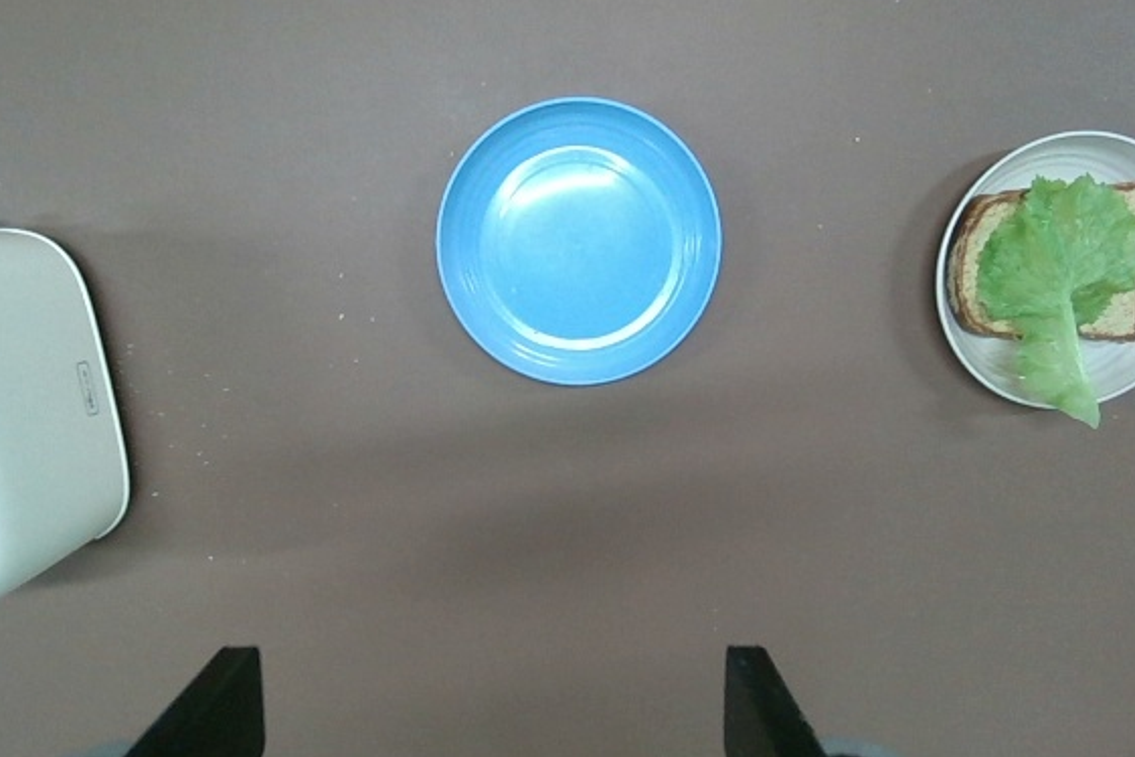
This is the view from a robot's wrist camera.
### If a tool sweeps the green lettuce leaf at (x=1073, y=249) rightward in the camera image, does the green lettuce leaf at (x=1073, y=249) get closer to the toaster at (x=7, y=428)?
No

### A mislabeled point sits on the green lettuce leaf at (x=1073, y=249) although it was supposed to mark the toaster at (x=7, y=428). Is the mistake an offset to the left or right?
Right

